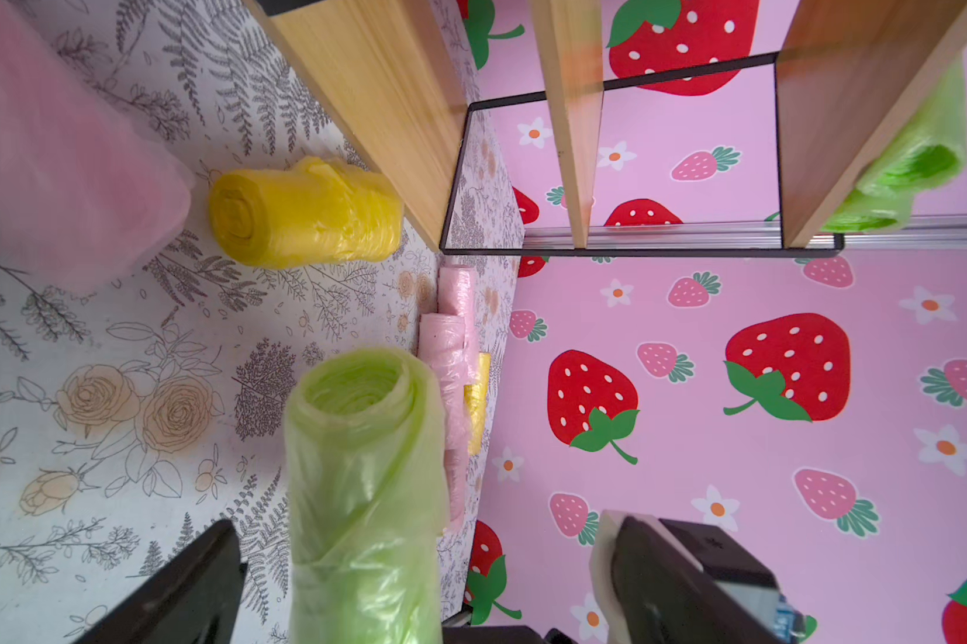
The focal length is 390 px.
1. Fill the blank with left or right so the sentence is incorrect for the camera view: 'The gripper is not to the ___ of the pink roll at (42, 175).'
right
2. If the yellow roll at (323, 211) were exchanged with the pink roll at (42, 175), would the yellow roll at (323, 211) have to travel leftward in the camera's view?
yes
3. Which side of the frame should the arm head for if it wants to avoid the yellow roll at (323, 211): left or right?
right
